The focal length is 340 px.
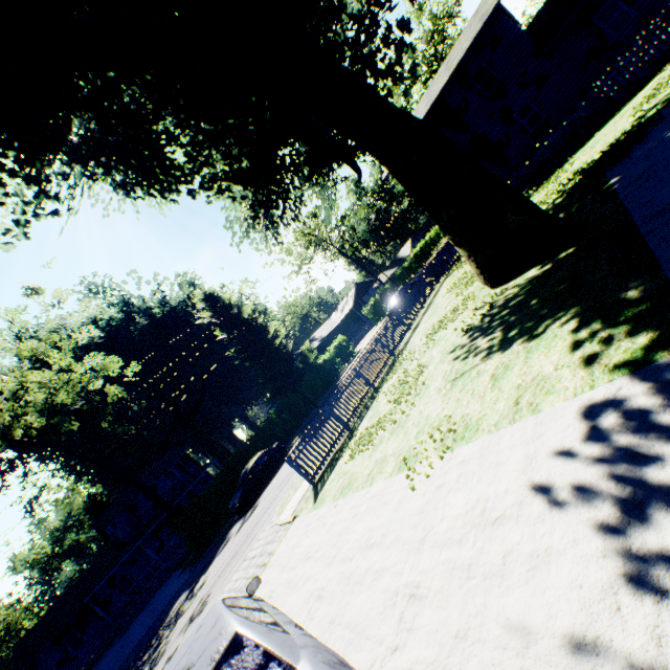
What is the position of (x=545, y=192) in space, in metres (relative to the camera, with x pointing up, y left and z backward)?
(6.18, -9.12, -14.48)

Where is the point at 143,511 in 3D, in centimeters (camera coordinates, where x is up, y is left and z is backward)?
(-1963, 2126, -3728)

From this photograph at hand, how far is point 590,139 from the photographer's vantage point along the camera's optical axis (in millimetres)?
14586

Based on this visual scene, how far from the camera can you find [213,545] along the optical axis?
20.4 m

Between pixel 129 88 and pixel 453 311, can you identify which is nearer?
pixel 453 311

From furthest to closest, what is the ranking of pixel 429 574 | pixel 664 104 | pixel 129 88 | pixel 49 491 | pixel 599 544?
pixel 49 491
pixel 129 88
pixel 664 104
pixel 429 574
pixel 599 544

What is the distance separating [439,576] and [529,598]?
3.87 feet

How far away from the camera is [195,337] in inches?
1937

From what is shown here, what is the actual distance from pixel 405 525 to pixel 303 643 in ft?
8.35

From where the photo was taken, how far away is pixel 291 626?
3.21 metres

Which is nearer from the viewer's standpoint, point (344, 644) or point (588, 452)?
point (588, 452)

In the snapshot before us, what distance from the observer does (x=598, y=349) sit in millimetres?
4207

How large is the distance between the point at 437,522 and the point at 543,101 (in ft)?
82.1

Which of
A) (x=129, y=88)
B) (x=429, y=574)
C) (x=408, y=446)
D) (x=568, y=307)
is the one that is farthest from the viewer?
(x=129, y=88)

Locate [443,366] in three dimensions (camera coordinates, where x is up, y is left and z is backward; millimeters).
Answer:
(-841, -2853, -8820)

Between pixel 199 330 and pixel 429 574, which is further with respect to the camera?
pixel 199 330

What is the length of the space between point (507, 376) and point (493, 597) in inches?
136

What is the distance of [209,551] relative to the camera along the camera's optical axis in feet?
65.6

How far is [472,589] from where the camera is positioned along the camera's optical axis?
3.20 meters

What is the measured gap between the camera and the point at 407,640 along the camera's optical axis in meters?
3.40

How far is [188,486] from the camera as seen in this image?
36.1m

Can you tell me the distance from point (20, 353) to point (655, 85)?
33086 mm

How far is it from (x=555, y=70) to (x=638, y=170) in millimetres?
17100
